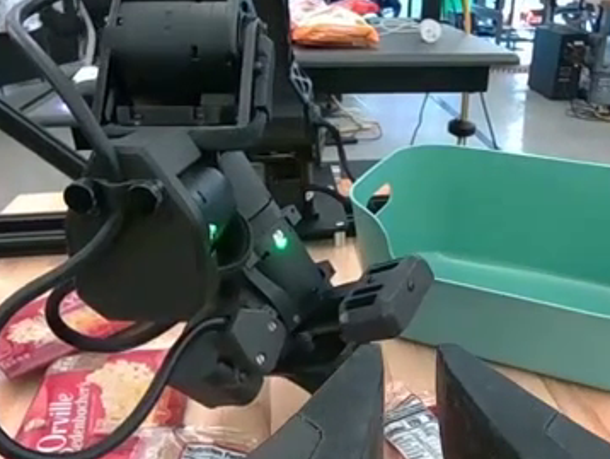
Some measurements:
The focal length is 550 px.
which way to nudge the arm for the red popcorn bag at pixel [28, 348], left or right Left
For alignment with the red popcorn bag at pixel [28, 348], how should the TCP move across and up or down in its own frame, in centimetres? 26.3 cm left, 14.6 cm down
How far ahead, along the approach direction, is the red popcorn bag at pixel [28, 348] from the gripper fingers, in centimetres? Roughly 27.0 cm
